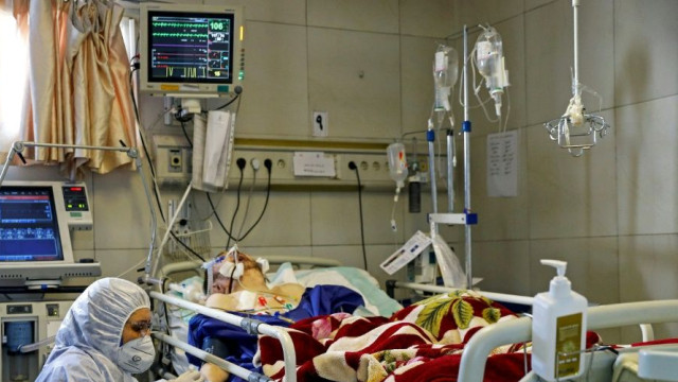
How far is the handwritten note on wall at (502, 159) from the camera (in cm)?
441.0
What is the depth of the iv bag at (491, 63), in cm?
346.1
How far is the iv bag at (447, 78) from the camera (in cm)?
385.5
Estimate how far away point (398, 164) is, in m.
4.21
